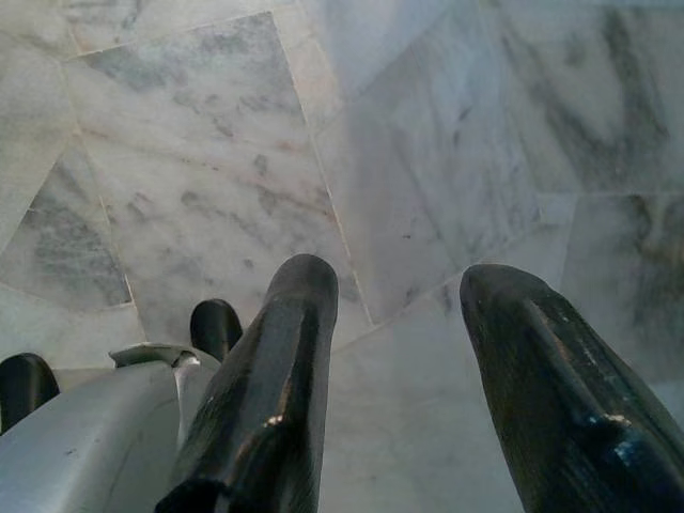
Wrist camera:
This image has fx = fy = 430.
Prompt: Judge whether point (x=249, y=129) lies more than 1m away from the camera.
Response: nope

Prompt: Does point (x=288, y=109) fall at a range of less than 0.3m from the camera?
Response: nope

Prompt: What's the z-distance of point (x=76, y=378) from the camera?
Response: approx. 0.604m

Prompt: Work out how far point (x=573, y=81) is from the camera's viewpoint.
Response: approx. 0.696m

